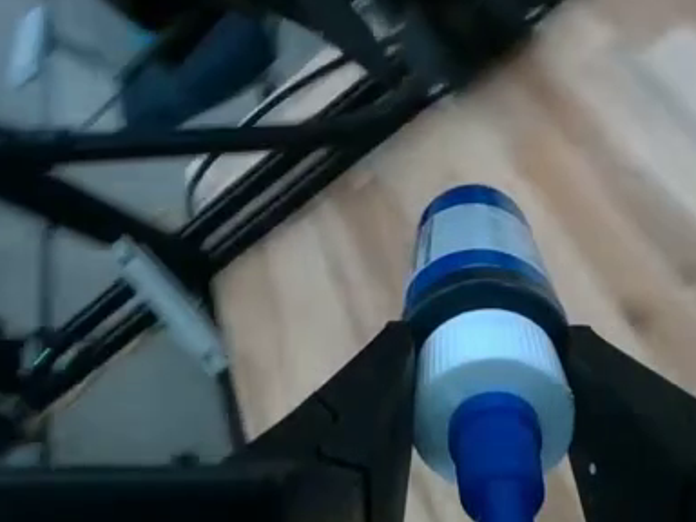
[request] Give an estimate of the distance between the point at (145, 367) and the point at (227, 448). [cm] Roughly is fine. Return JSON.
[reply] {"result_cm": 17}
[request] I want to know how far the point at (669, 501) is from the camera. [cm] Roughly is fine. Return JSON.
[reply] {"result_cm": 6}
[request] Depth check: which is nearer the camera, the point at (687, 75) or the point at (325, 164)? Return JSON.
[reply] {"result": "point at (687, 75)"}
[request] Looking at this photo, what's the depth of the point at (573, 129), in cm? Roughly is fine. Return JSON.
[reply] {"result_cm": 46}
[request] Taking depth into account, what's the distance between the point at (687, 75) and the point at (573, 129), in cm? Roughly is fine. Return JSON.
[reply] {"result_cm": 9}
